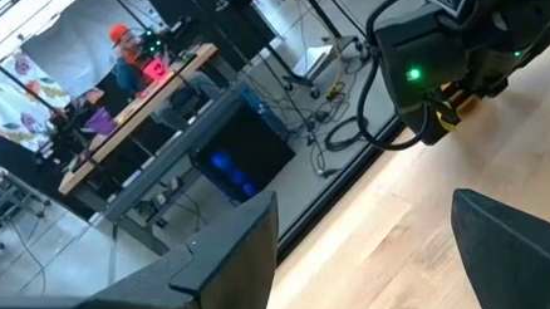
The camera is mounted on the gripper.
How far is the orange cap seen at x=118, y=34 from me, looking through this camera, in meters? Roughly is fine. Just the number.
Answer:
3.5
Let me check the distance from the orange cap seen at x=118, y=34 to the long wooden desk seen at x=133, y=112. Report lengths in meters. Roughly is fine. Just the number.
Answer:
1.1
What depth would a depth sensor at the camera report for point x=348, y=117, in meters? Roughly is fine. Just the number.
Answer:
2.6
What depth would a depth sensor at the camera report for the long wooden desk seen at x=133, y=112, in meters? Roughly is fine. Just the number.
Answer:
2.8
